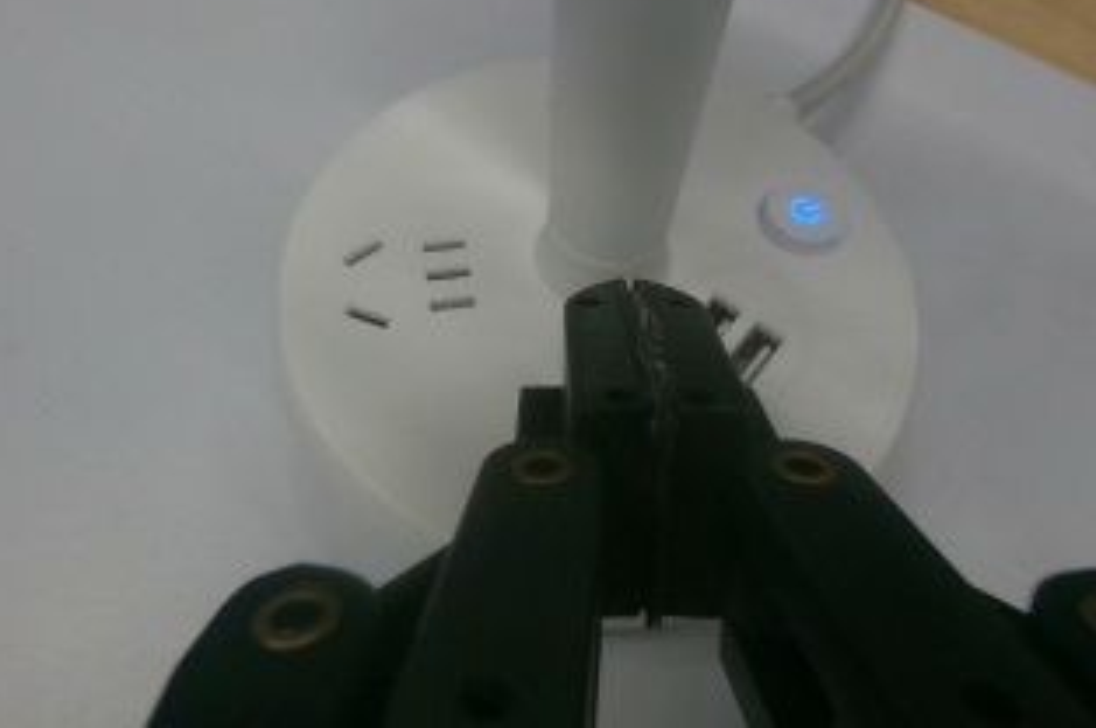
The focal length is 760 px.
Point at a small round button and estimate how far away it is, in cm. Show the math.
Position in the image: (803, 218)
Edges: (761, 217), (842, 217)
Size in pixels = 842 - 761 = 81 px
Physical size ≈ 1.6 cm
Distance = focal length · physical size / size in pixels = 760 · 1.6 / 81 = 15.0 cm
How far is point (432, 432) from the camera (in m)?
0.12
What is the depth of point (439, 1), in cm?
22.7
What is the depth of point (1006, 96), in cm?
21.8
